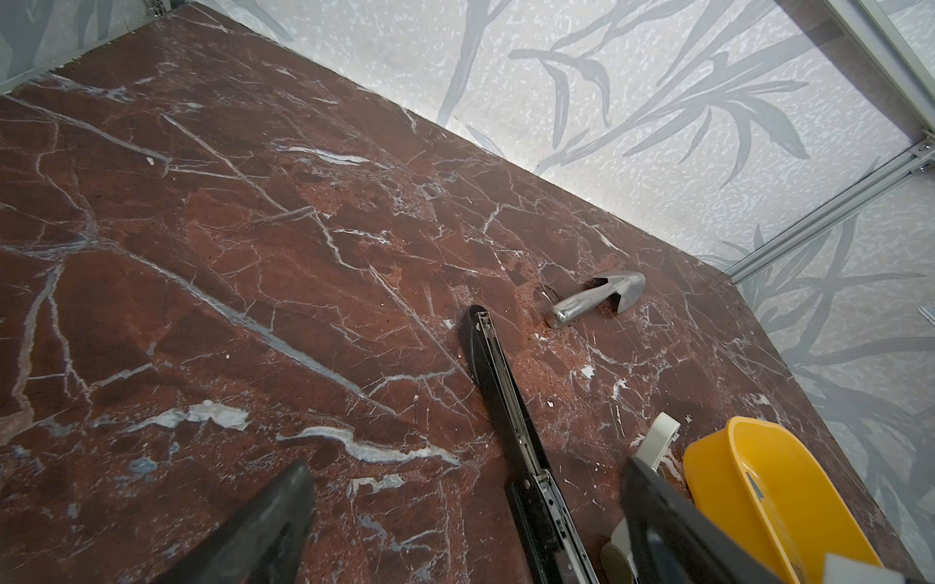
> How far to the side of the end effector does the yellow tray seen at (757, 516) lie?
right: 24.7 cm
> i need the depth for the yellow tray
27.5 cm
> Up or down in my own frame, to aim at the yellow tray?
down
